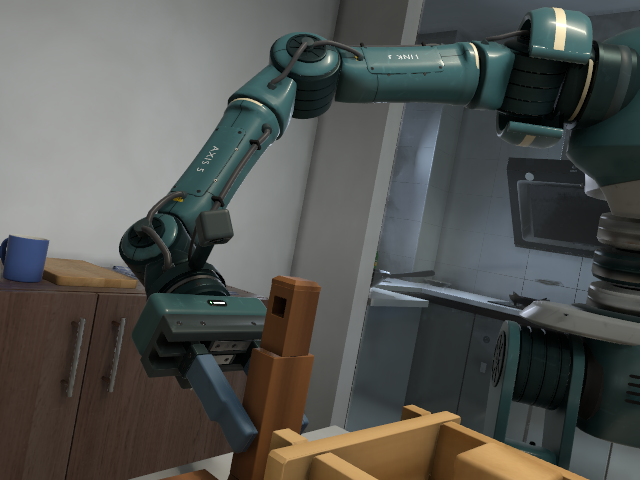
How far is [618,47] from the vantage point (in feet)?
2.222

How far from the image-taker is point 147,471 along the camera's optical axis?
1343 millimetres

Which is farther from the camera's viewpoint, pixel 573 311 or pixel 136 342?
pixel 573 311

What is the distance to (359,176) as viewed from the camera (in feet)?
6.858

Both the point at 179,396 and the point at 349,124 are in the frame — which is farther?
the point at 349,124

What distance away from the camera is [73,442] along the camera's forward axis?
1.180 m

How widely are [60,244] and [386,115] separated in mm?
1231

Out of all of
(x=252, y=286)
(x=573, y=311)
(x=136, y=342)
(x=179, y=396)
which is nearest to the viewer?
(x=136, y=342)

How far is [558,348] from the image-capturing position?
2.458 ft

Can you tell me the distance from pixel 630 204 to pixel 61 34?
1423 millimetres

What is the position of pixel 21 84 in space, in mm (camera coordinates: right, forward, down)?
(-776, 1377, -404)

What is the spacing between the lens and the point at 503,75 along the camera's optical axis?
0.682m

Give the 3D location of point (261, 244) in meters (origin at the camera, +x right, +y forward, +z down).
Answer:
(-0.233, 2.114, 0.018)

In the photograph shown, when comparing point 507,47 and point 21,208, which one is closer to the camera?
point 507,47

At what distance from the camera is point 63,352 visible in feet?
3.717

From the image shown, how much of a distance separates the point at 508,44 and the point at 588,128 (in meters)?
0.155

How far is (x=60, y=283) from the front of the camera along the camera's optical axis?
1180 millimetres

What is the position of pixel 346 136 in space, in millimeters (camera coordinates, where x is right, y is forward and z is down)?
(108, 2154, -421)

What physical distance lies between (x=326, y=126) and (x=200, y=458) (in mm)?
1370

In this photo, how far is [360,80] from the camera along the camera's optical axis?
651 millimetres

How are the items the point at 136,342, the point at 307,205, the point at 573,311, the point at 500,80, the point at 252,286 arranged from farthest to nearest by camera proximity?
1. the point at 307,205
2. the point at 252,286
3. the point at 573,311
4. the point at 500,80
5. the point at 136,342

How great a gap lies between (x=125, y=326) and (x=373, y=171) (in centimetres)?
114.8

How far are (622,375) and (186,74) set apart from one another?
4.990 feet
